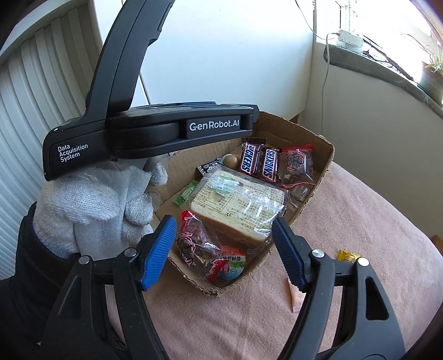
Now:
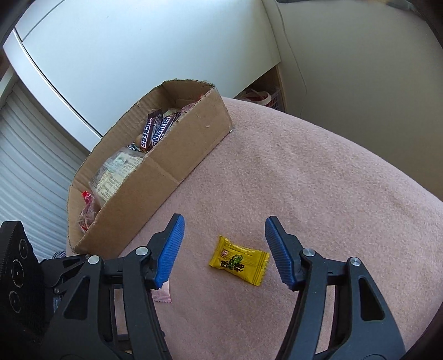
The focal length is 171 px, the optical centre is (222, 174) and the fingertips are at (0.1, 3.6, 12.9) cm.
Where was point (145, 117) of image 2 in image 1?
[236, 139]
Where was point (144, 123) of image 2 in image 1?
[232, 144]
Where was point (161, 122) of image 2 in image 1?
[264, 152]
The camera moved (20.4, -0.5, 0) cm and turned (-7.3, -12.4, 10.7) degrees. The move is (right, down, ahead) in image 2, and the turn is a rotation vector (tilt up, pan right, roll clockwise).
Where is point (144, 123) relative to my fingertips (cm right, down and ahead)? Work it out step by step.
In image 1: (232, 144)
Lens distortion: too large to triangulate
Estimated depth ~ 27.9 cm
Right of the camera ~ -14.2 cm
Down from the camera ~ -9.4 cm
Offset = (right, down, depth) - fingertips = (-14.2, -9.4, 27.9) - (0.1, 3.6, 12.9) = (-14.3, -13.0, 15.0) cm
Between the fingers? no
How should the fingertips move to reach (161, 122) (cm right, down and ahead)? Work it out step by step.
In image 1: (264, 152)
Lens distortion: small
With the camera's turn undone = (264, 152) rotated by (7.3, 12.4, -10.7) degrees = (300, 115)
Disparity in x = 300 - 161 = 139 px
Pixels from centre = 300 - 222 = 78 px
Depth = (focal length * move right - pixels from centre * move ahead) / disparity = (171 * 20.4 - 78 * 0) / 139 = (3488.4 - 0) / 139 = 3488.4 / 139 = 25.1 cm
Right of the camera ~ -9.8 cm
Down from the camera ~ -8.3 cm
Offset = (right, down, depth) - fingertips = (-9.8, -8.3, 25.1) - (0.1, 3.6, 12.9) = (-9.9, -11.9, 12.2) cm
Between the fingers? no
